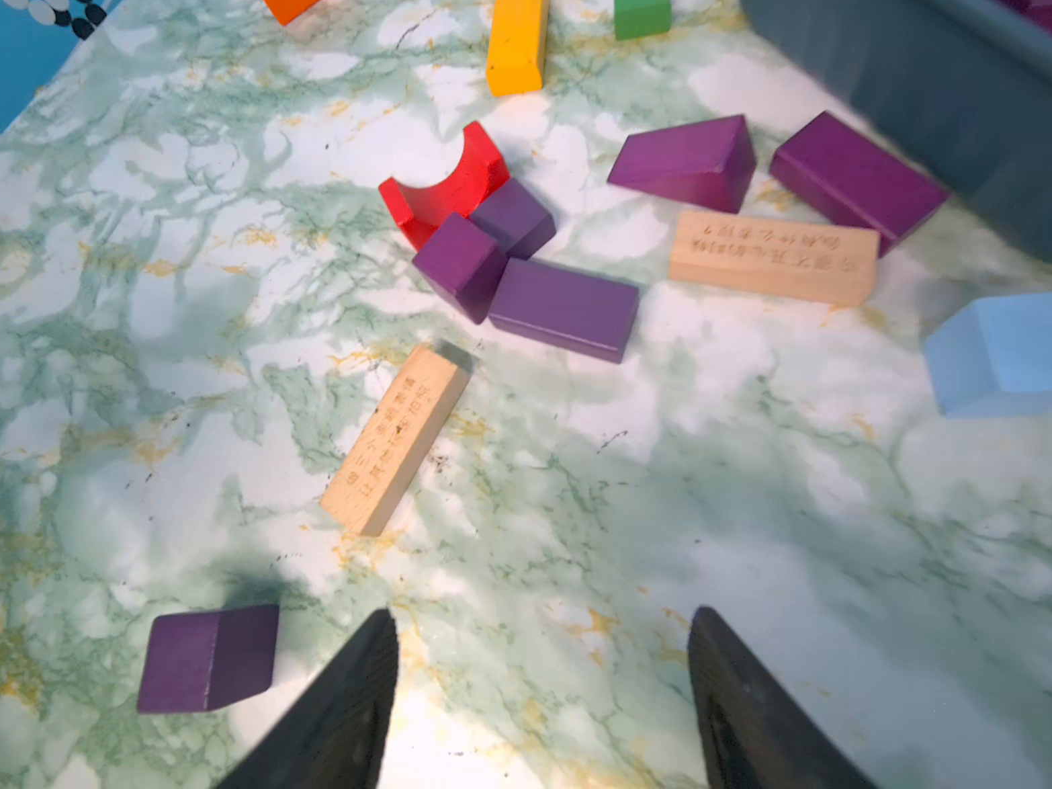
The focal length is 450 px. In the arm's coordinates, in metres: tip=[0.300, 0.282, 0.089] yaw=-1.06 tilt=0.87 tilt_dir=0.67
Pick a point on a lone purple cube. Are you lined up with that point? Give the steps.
Lone purple cube: at (209, 656)
Where the gripper would land if lowered straight down: (574, 608)
Gap right in the image: about -0.131 m
Gap up in the image: about -0.016 m
Image right, in the arm's axes = (cos(yaw), sin(yaw)) = (cos(-1.06), sin(-1.06)) = (0.489, -0.872)
Image up, in the arm's axes = (-sin(yaw), cos(yaw)) = (0.872, 0.489)
Move = gap right * image right + gap up * image up = -0.131 * (0.489, -0.872) + (-0.016) * (0.872, 0.489) = (-0.078, 0.106) m
Target = tip + move = (0.300, 0.282) + (-0.078, 0.106) = (0.222, 0.388) m
Distance to move = sqrt((-0.078)^2 + 0.106^2) = 0.132 m
Lined up (within 0.02 m)? 0.132 >= 0.02, so no
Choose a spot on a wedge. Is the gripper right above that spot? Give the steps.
Wedge: at (690, 159)
Where the gripper would land if lowered straight down: (574, 608)
Gap right in the image: about 0.060 m
Gap up in the image: about 0.170 m
Image right, in the arm's axes = (cos(yaw), sin(yaw)) = (cos(-1.06), sin(-1.06)) = (0.489, -0.872)
Image up, in the arm's axes = (-sin(yaw), cos(yaw)) = (0.872, 0.489)
Move = gap right * image right + gap up * image up = 0.060 * (0.489, -0.872) + 0.170 * (0.872, 0.489) = (0.178, 0.031) m
Target = tip + move = (0.300, 0.282) + (0.178, 0.031) = (0.478, 0.313) m
Distance to move = sqrt(0.178^2 + 0.031^2) = 0.181 m
Lined up (within 0.02 m)? 0.181 >= 0.02, so no
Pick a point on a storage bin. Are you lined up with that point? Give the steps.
Storage bin: at (976, 88)
Where the gripper would land if lowered straight down: (574, 608)
Gap right in the image: about 0.144 m
Gap up in the image: about 0.151 m
Image right, in the arm's axes = (cos(yaw), sin(yaw)) = (cos(-1.06), sin(-1.06)) = (0.489, -0.872)
Image up, in the arm's axes = (-sin(yaw), cos(yaw)) = (0.872, 0.489)
Move = gap right * image right + gap up * image up = 0.144 * (0.489, -0.872) + 0.151 * (0.872, 0.489) = (0.202, -0.052) m
Target = tip + move = (0.300, 0.282) + (0.202, -0.052) = (0.502, 0.230) m
Distance to move = sqrt(0.202^2 + (-0.052)^2) = 0.209 m
Lined up (within 0.02 m)? 0.209 >= 0.02, so no
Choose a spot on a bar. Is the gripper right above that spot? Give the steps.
Bar: at (851, 177)
Where the gripper would land if lowered straight down: (574, 608)
Gap right in the image: about 0.122 m
Gap up in the image: about 0.154 m
Image right, in the arm's axes = (cos(yaw), sin(yaw)) = (cos(-1.06), sin(-1.06)) = (0.489, -0.872)
Image up, in the arm's axes = (-sin(yaw), cos(yaw)) = (0.872, 0.489)
Move = gap right * image right + gap up * image up = 0.122 * (0.489, -0.872) + 0.154 * (0.872, 0.489) = (0.194, -0.031) m
Target = tip + move = (0.300, 0.282) + (0.194, -0.031) = (0.494, 0.251) m
Distance to move = sqrt(0.194^2 + (-0.031)^2) = 0.196 m
Lined up (within 0.02 m)? 0.196 >= 0.02, so no
